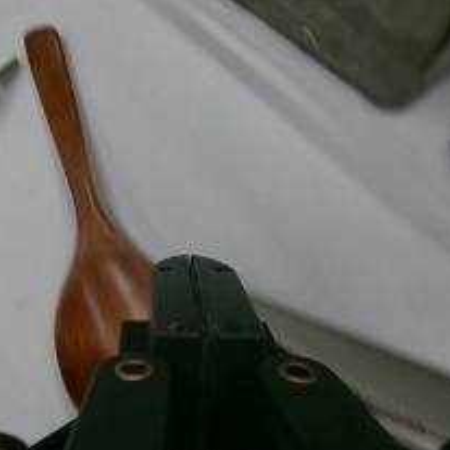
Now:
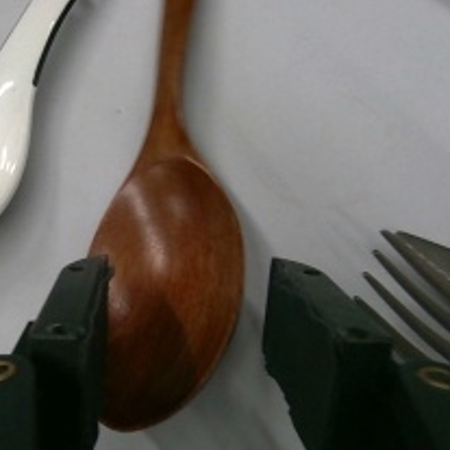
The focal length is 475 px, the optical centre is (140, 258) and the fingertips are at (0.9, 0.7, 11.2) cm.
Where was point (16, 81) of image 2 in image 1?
out of view
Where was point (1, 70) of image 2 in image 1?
out of view
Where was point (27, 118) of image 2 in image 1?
out of view
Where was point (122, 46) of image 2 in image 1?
[20, 134]
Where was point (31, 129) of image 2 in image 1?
out of view
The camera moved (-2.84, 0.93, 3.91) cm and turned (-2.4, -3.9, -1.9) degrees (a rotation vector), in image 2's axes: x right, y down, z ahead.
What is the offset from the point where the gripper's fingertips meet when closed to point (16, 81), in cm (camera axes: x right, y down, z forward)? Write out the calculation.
Match in image 1: out of view, so can't triangulate
Depth by eye ~ 14.1 cm
Right of the camera = (x - centre x) * depth / focal length = (16 - 140) * 14.1 / 475 = -3.7 cm
Down from the camera = (y - centre y) * depth / focal length = (81 - 258) * 14.1 / 475 = -5.3 cm
From the fingertips = (right, down, depth) - fingertips = (-3.7, -5.3, 14.1) - (0.9, 0.7, 11.2) = (-4.6, -6.0, 2.9) cm
Between the fingers? no
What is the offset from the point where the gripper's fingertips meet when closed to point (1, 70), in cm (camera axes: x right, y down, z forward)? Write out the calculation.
Match in image 1: out of view, so can't triangulate
Depth by eye ~ 14.4 cm
Right of the camera = (x - centre x) * depth / focal length = (1 - 140) * 14.4 / 475 = -4.2 cm
Down from the camera = (y - centre y) * depth / focal length = (70 - 258) * 14.4 / 475 = -5.7 cm
From the fingertips = (right, down, depth) - fingertips = (-4.2, -5.7, 14.4) - (0.9, 0.7, 11.2) = (-5.1, -6.4, 3.2) cm
Between the fingers? no
